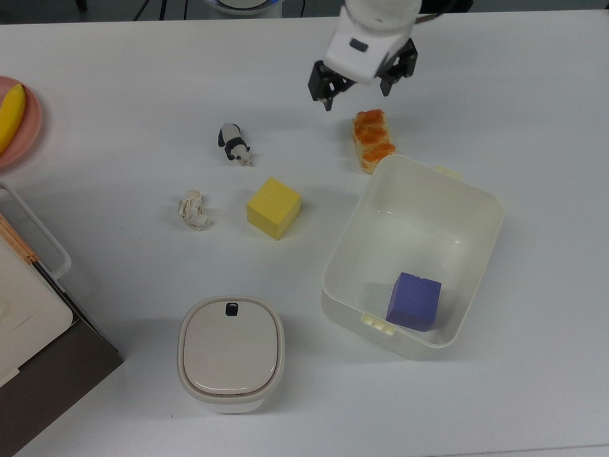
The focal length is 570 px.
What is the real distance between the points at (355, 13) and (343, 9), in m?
0.026
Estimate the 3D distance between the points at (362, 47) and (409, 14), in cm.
6.1
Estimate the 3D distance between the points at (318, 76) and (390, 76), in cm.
10.6
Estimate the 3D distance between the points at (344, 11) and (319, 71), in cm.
11.2
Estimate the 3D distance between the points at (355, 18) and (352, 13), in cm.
0.8
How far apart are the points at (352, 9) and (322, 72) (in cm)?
12.3
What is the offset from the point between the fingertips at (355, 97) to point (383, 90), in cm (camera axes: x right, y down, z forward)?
4.3, -1.0, 0.0
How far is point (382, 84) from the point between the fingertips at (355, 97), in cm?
4.4
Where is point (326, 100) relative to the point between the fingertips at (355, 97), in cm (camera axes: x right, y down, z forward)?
-4.7, 1.2, -3.2
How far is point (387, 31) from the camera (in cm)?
64.8
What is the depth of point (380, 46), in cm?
65.5
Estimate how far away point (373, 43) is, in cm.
65.6
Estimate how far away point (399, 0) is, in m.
0.599
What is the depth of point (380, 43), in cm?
65.5
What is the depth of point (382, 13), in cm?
62.5
